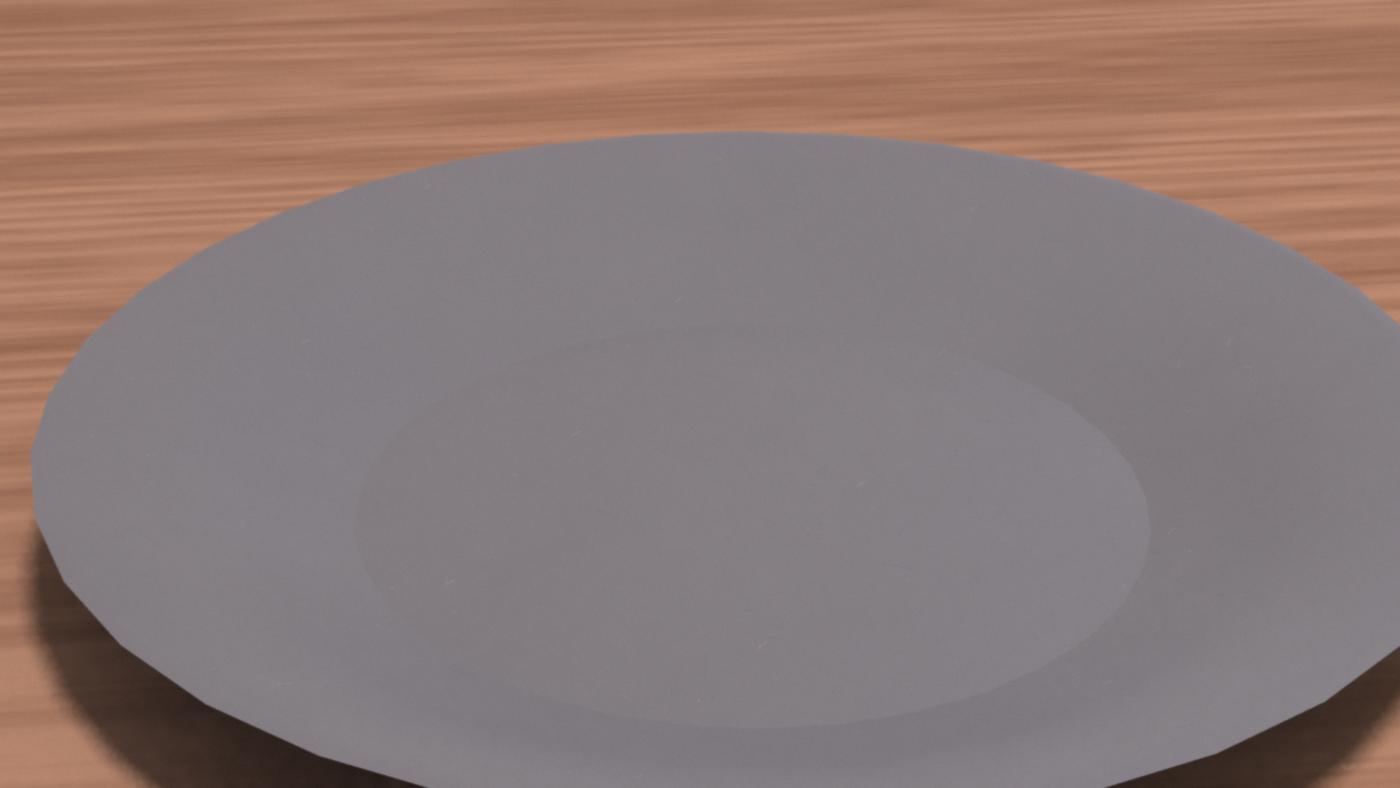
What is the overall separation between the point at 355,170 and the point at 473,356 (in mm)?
105

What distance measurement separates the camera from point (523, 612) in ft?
1.225

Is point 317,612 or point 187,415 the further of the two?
point 187,415

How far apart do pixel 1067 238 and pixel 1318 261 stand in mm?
62

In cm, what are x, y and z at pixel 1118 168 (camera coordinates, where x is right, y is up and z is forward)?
(9.0, 4.8, 53.6)

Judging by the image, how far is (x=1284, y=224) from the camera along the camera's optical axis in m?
0.509

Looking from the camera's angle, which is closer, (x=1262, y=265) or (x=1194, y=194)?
(x=1262, y=265)

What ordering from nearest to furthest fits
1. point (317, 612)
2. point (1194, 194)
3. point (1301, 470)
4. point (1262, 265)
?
point (317, 612), point (1301, 470), point (1262, 265), point (1194, 194)

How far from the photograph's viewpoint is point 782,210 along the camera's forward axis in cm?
47.8

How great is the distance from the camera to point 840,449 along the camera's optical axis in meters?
0.418

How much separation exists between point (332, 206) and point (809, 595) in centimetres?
13.6

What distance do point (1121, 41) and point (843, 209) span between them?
6.20 inches

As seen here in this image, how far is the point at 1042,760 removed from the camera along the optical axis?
0.317 metres

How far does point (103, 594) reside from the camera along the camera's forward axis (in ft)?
1.123

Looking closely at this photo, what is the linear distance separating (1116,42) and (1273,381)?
0.680 feet

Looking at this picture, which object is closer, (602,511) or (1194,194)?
(602,511)

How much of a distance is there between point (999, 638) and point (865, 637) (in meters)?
0.020

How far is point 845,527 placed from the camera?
15.55 inches

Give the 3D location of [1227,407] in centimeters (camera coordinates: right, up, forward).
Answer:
(8.8, -0.2, 41.6)

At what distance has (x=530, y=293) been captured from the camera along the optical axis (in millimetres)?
460

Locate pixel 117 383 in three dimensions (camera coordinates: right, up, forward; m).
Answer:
(-0.094, 0.002, 0.403)

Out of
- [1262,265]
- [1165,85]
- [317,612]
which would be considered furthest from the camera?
[1165,85]

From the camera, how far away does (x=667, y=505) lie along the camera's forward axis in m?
0.401
